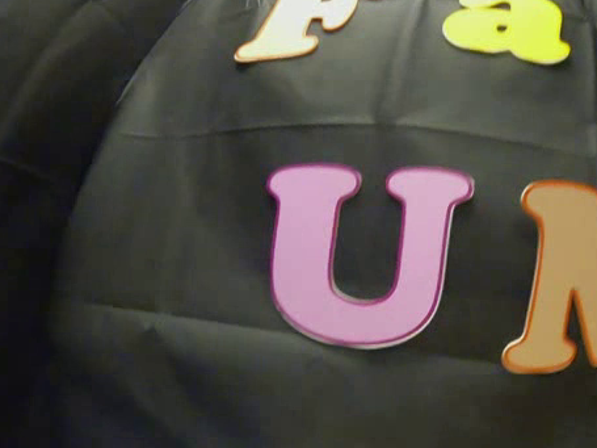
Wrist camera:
- Report the depth value at pixel (x=248, y=231). Use centimetres. Just the number.
= 68
- Pixel (x=112, y=108) is how far from the camera, in centimetres? Just the number.
= 82
- nearer the camera? pixel (x=267, y=153) or pixel (x=427, y=138)
= pixel (x=427, y=138)
